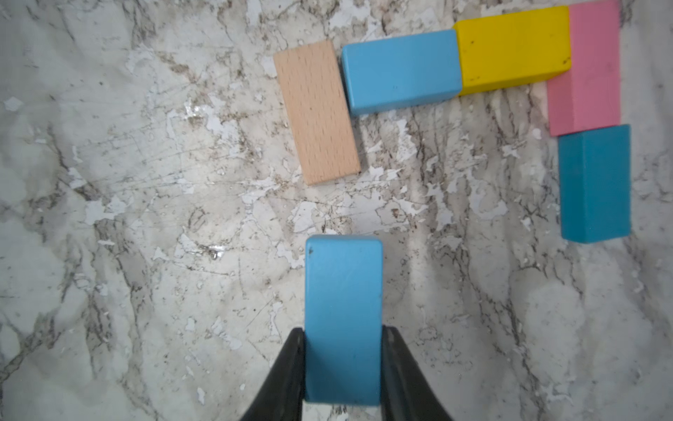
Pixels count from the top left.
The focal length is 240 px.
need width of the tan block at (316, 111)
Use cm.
2.9 centimeters.

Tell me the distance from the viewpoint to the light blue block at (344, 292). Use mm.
85 millimeters.

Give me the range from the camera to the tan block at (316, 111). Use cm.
11.4 centimeters.

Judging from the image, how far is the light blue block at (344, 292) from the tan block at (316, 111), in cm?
7.8 centimeters.

